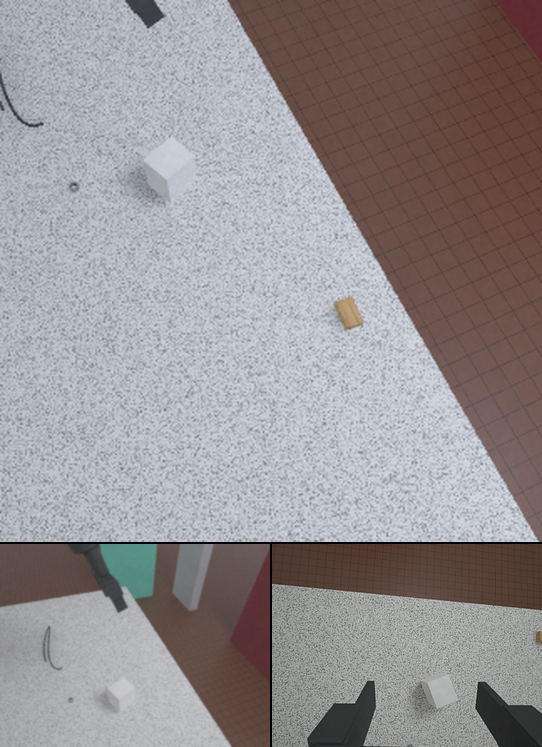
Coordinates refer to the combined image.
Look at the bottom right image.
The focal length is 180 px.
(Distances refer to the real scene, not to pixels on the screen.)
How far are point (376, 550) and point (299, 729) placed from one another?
126.7cm

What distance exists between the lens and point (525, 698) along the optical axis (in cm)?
43.0

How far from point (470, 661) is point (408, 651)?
14.8 cm

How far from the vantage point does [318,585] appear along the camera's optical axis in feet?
3.971

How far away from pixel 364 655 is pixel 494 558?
148.1cm

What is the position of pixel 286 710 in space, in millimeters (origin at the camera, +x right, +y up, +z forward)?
(-240, -128, 350)

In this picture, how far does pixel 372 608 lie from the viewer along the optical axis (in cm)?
40.1

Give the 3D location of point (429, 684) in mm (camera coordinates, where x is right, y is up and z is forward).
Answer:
(43, -73, 337)

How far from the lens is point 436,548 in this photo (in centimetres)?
137.3

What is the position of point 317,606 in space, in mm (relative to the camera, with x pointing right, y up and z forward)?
(-190, 83, 384)

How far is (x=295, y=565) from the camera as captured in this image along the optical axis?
1204 millimetres

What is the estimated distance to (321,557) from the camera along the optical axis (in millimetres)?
1237

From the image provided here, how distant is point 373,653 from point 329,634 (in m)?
0.101

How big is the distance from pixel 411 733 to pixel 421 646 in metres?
0.189

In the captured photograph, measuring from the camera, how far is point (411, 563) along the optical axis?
132.9cm

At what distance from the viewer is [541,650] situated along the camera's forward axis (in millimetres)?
451

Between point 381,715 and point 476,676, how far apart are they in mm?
231

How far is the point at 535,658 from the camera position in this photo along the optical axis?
1.465 feet
